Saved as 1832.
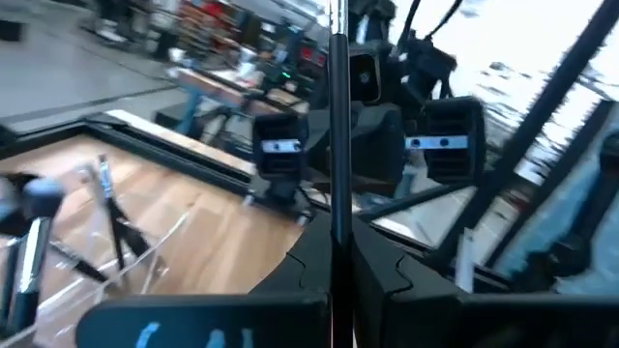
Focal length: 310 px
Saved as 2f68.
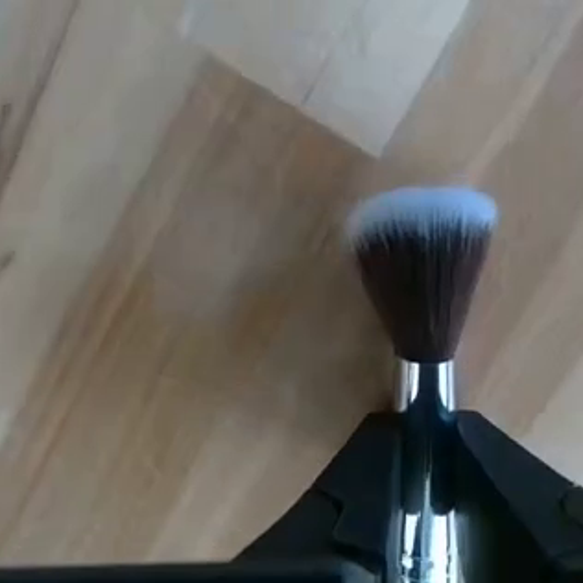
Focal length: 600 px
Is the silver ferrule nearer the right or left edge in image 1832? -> left
